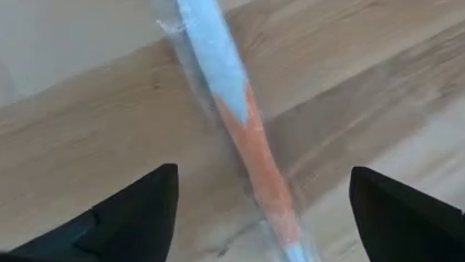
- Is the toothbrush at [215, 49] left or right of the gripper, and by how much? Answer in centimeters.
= left: 1.6
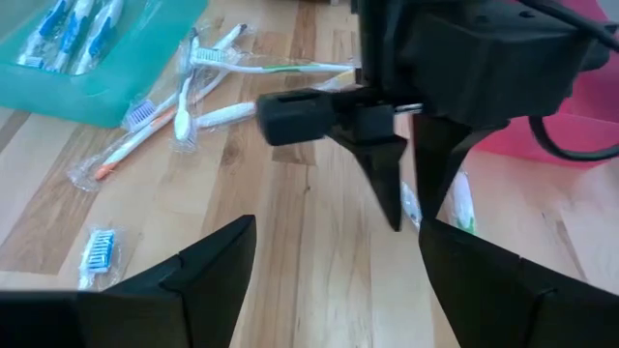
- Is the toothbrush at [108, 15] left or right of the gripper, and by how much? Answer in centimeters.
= left: 23.2
